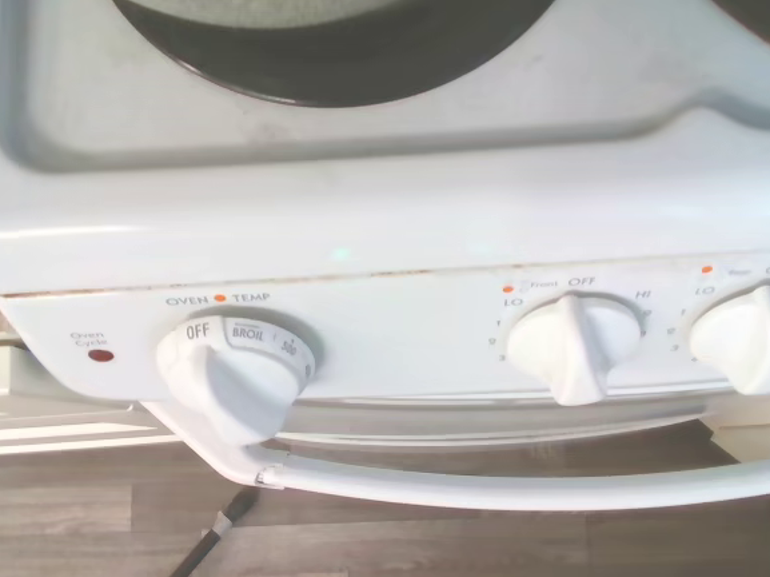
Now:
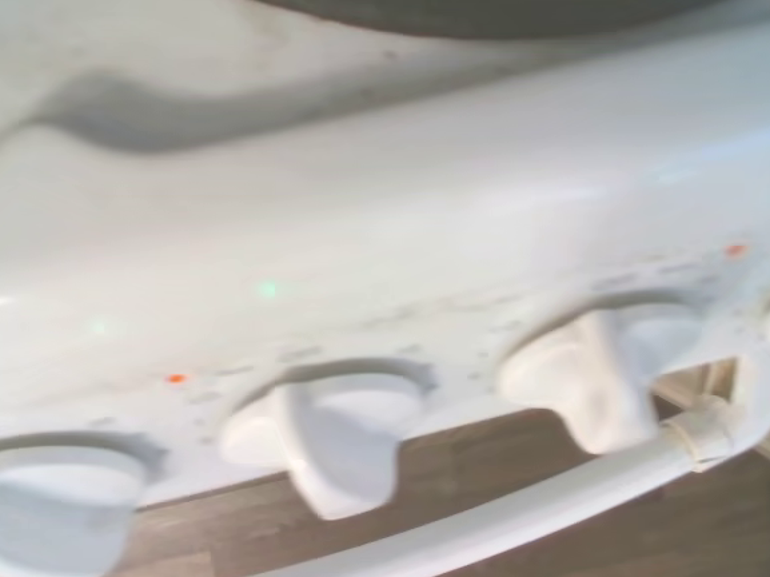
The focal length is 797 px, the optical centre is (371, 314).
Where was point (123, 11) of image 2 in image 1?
[737, 58]
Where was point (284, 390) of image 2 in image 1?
[763, 287]
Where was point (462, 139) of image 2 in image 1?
out of view
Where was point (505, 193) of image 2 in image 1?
out of view
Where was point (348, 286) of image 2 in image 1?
out of view
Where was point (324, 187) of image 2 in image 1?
out of view
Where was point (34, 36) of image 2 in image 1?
[688, 65]
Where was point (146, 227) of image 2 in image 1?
[756, 164]
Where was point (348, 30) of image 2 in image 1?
out of view
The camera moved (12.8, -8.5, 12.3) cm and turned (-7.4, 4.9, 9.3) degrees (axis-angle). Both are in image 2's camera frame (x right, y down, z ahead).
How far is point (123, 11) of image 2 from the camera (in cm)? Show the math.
Same point in image 1: (737, 58)
Lens distortion: small
With the camera's turn undone = (737, 58) rotated by (7.4, -4.9, -9.3) degrees = (620, -103)
Shift in x = 620 - 123 = 497 px
Pixels from centre = 620 - 371 = 249 px
Depth = (focal length * move right - pixels from centre * move ahead) / shift = (797 * 12.8 - 249 * 12.3) / 497 = (10201.6 - 3062.7) / 497 = 7138.9 / 497 = 14.4 cm
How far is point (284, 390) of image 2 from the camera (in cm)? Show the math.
Same point in image 1: (763, 287)
Lens distortion: small
With the camera's turn undone = (763, 287) rotated by (7.4, -4.9, -9.3) degrees = (670, 129)
Shift in x = 670 - 284 = 386 px
Pixels from centre = 670 - 371 = 299 px
Depth = (focal length * move right - pixels from centre * move ahead) / shift = (797 * 12.8 - 299 * 12.3) / 386 = (10201.6 - 3677.7) / 386 = 6523.9 / 386 = 16.9 cm
